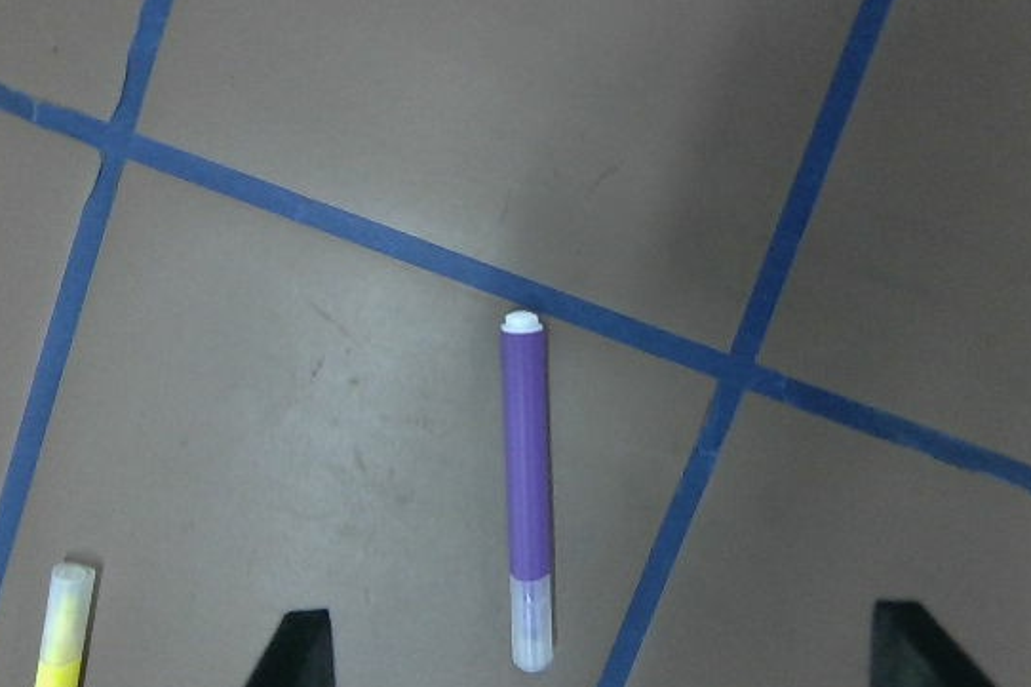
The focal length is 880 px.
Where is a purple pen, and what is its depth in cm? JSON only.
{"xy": [525, 356], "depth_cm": 31.9}
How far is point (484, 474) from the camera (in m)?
0.337
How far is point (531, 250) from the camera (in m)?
0.324
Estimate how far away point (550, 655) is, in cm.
34.6
